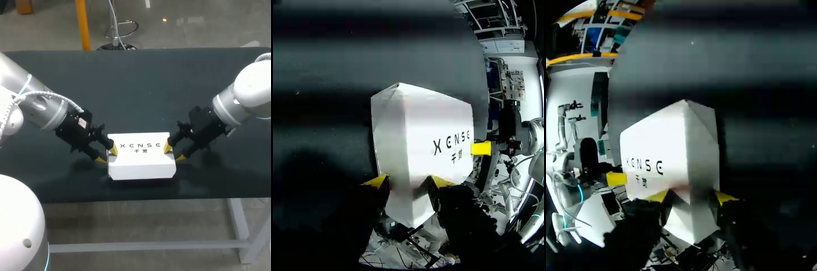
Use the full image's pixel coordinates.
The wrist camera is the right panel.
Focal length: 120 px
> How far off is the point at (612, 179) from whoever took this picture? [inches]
That's 7.3 inches.
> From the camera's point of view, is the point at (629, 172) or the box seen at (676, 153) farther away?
The point at (629, 172) is deeper.
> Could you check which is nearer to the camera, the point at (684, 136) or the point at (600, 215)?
It looks like the point at (684, 136) is nearer.
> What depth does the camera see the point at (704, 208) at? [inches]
About 3.7 inches from the camera.
